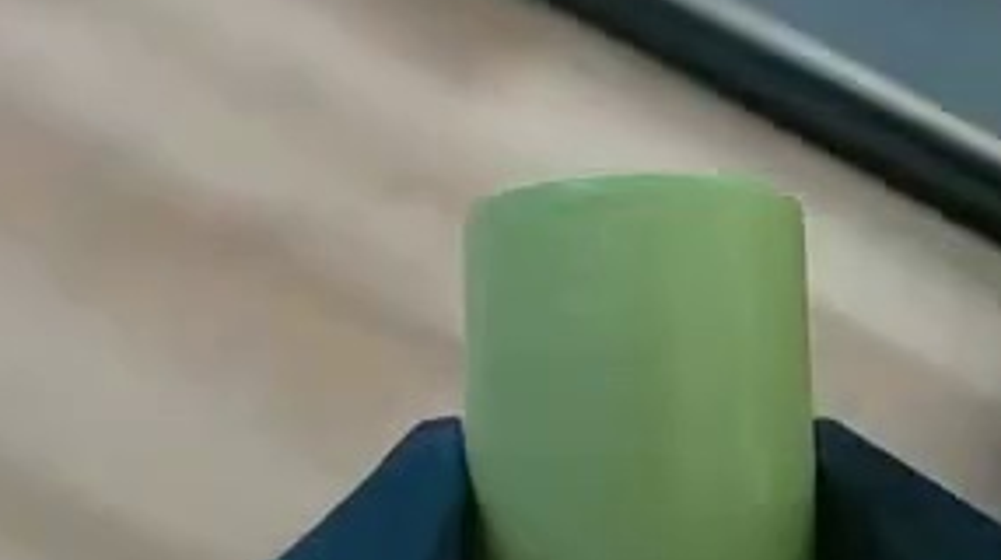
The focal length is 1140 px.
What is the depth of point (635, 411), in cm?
8.8
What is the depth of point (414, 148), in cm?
38.7
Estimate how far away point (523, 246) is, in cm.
9.2
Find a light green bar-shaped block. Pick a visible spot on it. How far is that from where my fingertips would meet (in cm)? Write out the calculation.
Where the fingertips would meet: pixel (651, 483), depth ≈ 10.9 cm
Light green bar-shaped block: pixel (635, 470), depth ≈ 8.7 cm
Forward = object depth - fingertip depth = 8.7 - 10.9 = -2.2 cm
Right of the fingertips ≈ -0.3 cm
Down from the fingertips ≈ -0.5 cm
Straight-line distance = √(forward² + right² + down²) = √((-2.2)² + (-0.3)² + (-0.5)²) = 2.3 cm
